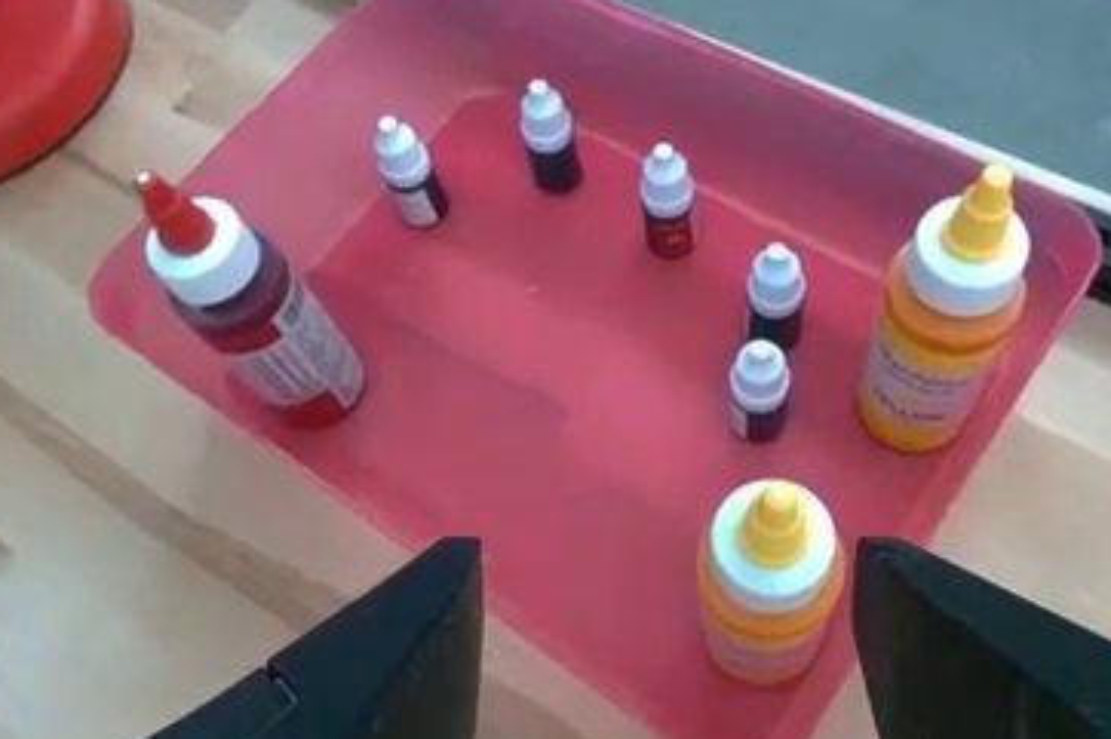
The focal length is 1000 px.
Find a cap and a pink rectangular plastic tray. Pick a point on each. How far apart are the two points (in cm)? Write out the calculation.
Cap: pixel (778, 268), depth ≈ 30.6 cm
Pink rectangular plastic tray: pixel (532, 436), depth ≈ 34.4 cm
Gap in the image plane ≈ 9.3 cm
Depth gap = 34.4 − 30.6 = 3.8 cm
Distance = √(gap in the image plane² + depth gap²) = √(9.3² + 3.8²) = 10.0 cm
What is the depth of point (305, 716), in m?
0.07
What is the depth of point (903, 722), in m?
0.10
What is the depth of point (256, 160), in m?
0.35
